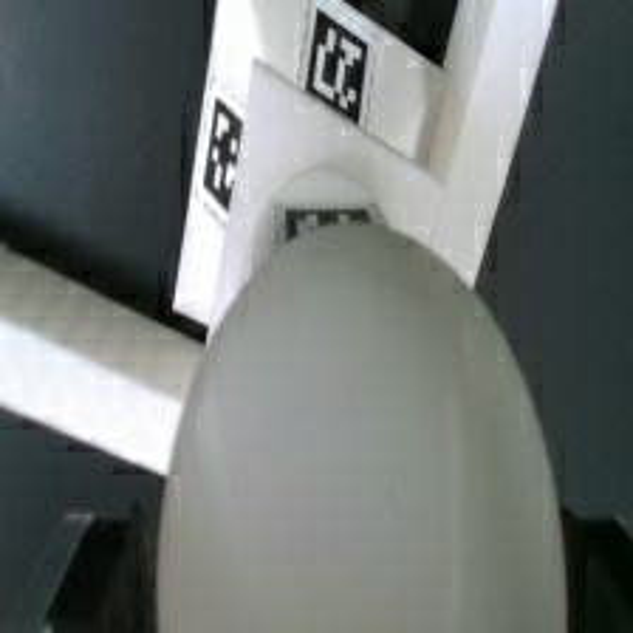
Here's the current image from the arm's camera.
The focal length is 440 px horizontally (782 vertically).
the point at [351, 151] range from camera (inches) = 4.6
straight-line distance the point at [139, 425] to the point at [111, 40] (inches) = 3.2
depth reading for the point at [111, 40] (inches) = 6.5
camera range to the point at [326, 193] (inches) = 4.3
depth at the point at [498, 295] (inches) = 8.0
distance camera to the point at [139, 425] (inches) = 6.6
